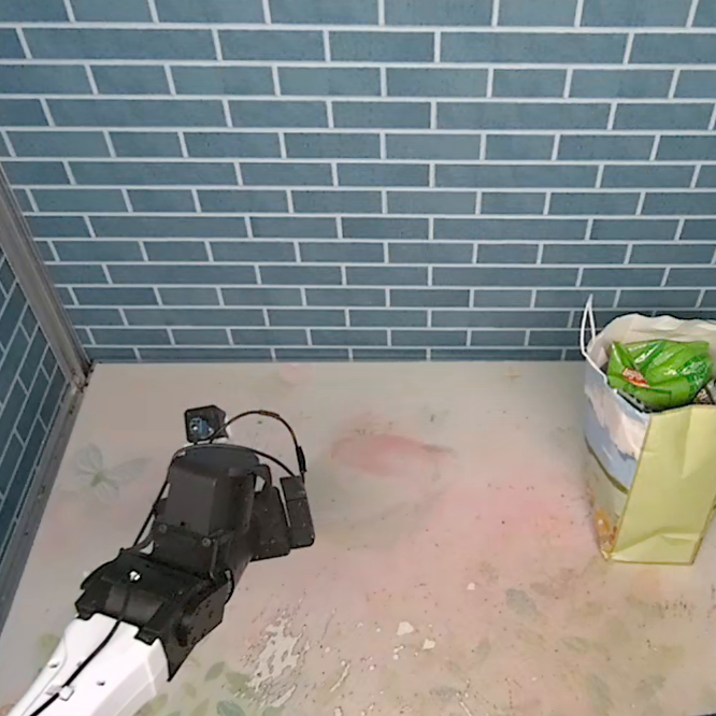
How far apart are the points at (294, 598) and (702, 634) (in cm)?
50.1
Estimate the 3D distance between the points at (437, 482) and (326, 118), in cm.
49.4
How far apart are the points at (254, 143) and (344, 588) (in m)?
0.574
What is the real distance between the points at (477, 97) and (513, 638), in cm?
65.3
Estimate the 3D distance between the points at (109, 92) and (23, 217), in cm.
24.1
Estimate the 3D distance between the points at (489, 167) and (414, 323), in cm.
29.0
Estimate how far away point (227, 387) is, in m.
1.244
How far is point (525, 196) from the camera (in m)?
1.061
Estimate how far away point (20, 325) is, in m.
1.138
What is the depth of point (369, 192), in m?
1.056
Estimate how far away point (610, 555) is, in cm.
101.8
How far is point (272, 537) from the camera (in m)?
0.727
